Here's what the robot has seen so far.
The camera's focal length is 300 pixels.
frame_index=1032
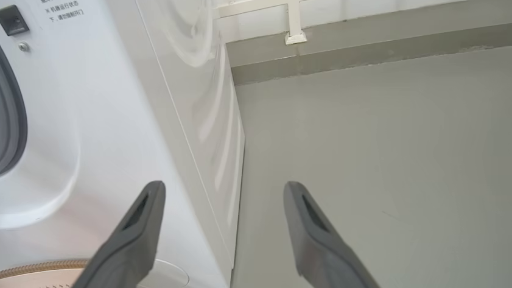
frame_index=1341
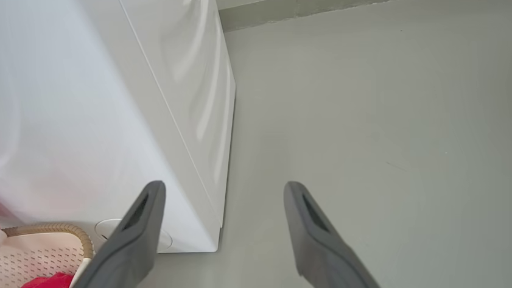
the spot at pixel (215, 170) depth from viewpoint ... 43.6 cm.
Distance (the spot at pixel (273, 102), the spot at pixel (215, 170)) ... 27.5 cm.
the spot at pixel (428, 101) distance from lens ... 58.5 cm.
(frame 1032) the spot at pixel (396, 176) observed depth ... 61.8 cm.
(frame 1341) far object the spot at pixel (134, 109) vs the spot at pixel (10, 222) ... The spot at pixel (10, 222).
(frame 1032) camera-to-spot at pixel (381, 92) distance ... 85.4 cm.
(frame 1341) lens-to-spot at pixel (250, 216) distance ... 47.4 cm.
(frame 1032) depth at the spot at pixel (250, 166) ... 70.3 cm.
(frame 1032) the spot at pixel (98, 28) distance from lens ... 20.5 cm.
